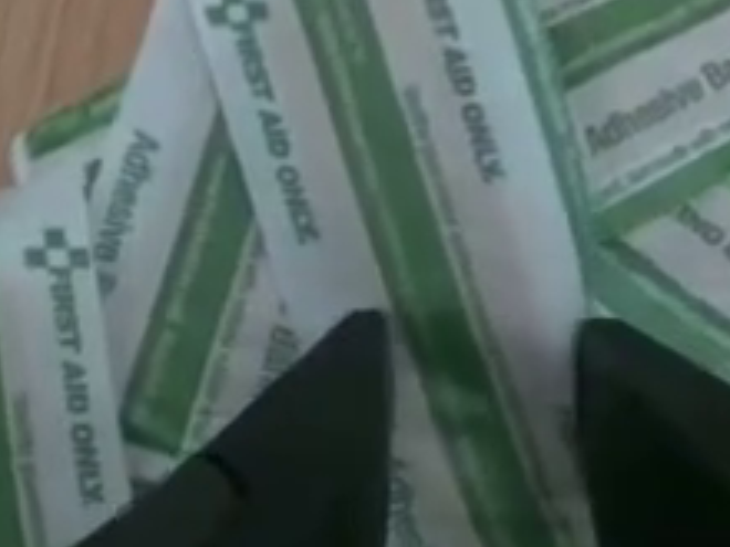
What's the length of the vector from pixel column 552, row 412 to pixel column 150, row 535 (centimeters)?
roughly 4.8 centimeters

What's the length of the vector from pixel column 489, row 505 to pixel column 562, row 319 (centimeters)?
roughly 1.9 centimeters

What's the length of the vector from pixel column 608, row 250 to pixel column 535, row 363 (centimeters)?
roughly 1.3 centimeters

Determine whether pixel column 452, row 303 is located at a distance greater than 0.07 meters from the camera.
Yes.

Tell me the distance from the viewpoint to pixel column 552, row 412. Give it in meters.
The camera is 0.103 meters from pixel column 552, row 412.

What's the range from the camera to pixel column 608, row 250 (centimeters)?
Pixel column 608, row 250 sits about 10.3 centimeters away.

